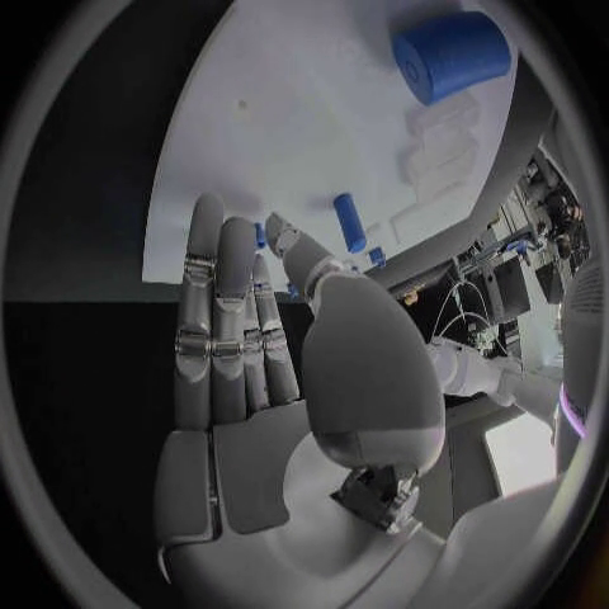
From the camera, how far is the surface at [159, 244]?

Around 11.6 cm.

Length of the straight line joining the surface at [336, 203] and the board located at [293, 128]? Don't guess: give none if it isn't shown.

Around 6.1 cm.

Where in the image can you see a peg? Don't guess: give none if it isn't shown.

[349, 221]

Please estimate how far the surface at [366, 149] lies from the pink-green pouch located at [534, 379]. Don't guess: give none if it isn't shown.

none

